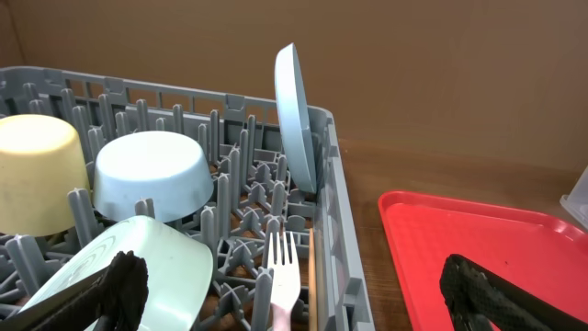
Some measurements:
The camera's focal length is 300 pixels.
What advance is still needed to bring the fingertips level with the yellow cup located at (x=41, y=154), in cm? roughly 13.3 centimeters
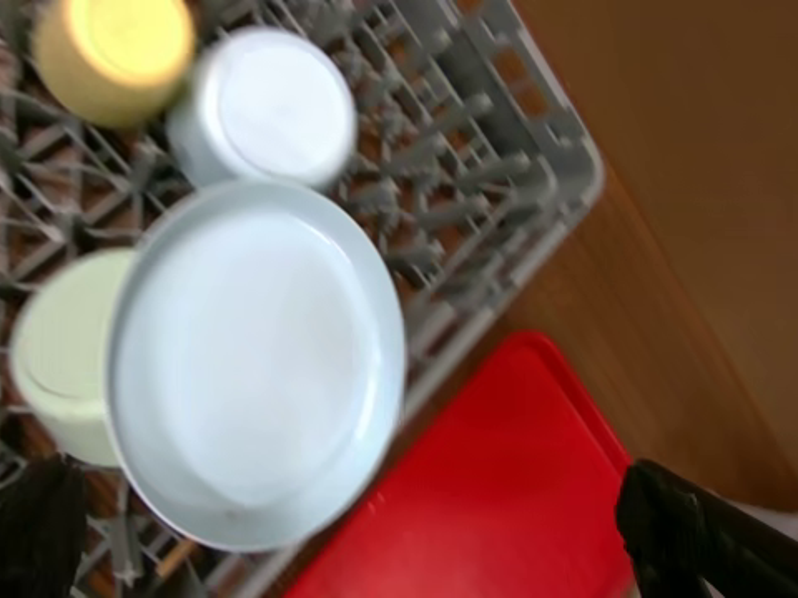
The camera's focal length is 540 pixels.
What advance is still needed to bring the fingertips level with the yellow cup located at (x=112, y=44), in cm? roughly 20.5 centimeters
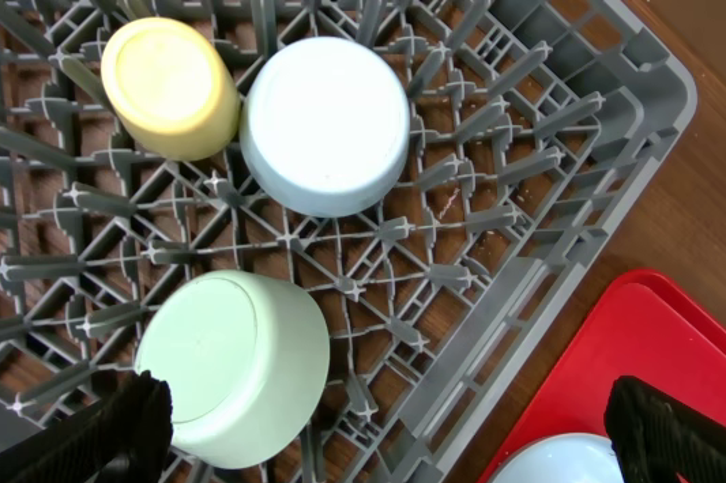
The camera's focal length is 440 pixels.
What advance is still needed to bring the fingertips level with the grey rack located at (x=553, y=94), in cm? roughly 33.8 centimeters
